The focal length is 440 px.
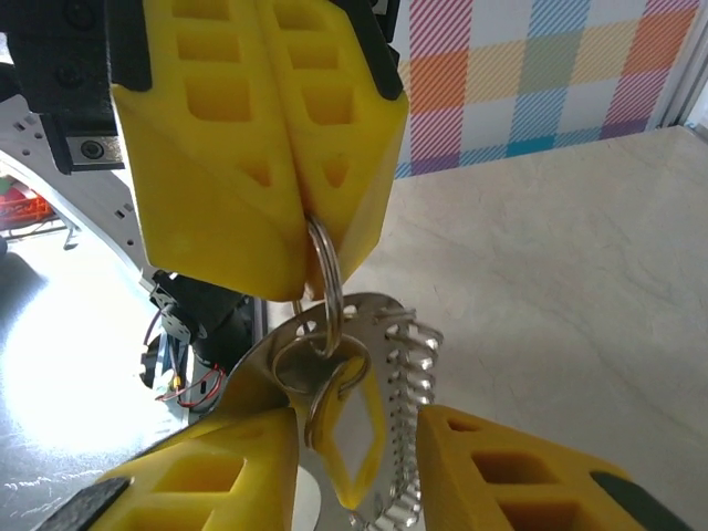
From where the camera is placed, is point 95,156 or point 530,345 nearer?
point 95,156

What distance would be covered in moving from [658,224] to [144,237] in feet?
2.209

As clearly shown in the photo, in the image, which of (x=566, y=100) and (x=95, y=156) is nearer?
(x=95, y=156)

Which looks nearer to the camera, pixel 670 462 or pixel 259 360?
pixel 259 360

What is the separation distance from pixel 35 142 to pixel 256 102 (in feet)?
1.313

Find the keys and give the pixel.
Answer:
[412,371]

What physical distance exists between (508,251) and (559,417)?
0.225 meters

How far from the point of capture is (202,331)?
0.407 meters

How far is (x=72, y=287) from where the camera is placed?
2.030ft

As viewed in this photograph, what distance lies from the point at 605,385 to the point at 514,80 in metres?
0.476

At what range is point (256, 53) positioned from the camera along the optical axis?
76 mm

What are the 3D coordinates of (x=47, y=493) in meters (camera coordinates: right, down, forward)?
(-0.296, 0.223, 0.423)

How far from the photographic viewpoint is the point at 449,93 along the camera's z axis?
672 millimetres

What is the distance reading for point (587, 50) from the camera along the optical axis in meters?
0.659

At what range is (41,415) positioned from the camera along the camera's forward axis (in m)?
0.484

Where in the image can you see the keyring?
(329,278)

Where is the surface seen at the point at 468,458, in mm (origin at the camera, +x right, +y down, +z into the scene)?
(19, 30, 69)

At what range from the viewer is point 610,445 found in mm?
397

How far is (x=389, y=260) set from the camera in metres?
0.585
